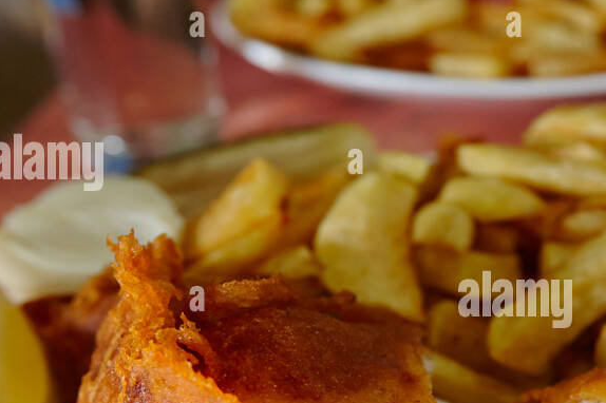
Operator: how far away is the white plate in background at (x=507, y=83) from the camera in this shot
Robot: 61.9 cm
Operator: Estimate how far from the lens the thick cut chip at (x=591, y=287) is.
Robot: 41.6 cm
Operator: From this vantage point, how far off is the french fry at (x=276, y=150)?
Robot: 49.5 cm
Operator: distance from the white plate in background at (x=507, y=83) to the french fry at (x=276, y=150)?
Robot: 15.1 cm
